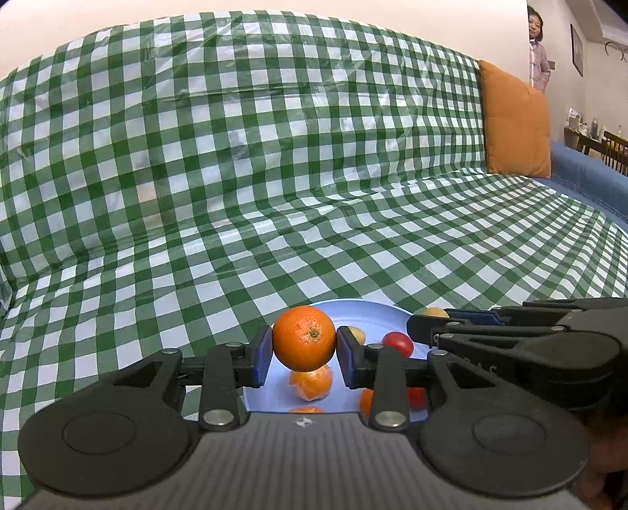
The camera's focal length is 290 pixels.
point x=77, y=143 farther than point x=174, y=354 by:
25.6 cm
point x=526, y=330 distance to camera:
10.3 cm
point-to-point distance point x=174, y=354–point x=291, y=367:
7.1 cm
